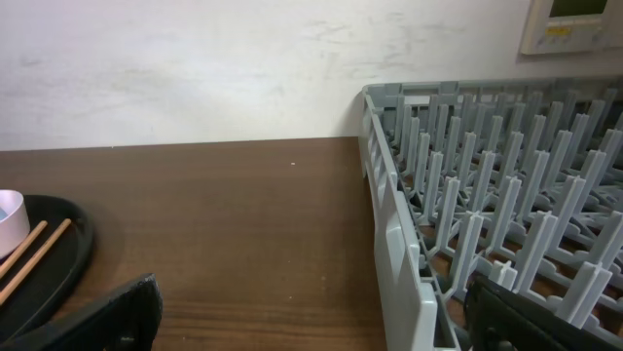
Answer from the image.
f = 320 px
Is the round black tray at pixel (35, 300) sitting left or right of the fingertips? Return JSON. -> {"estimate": "left"}
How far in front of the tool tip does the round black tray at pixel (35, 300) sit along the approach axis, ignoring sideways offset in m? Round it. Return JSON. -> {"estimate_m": 0.15}
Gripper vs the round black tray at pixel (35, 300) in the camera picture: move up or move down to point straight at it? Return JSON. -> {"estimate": "down"}
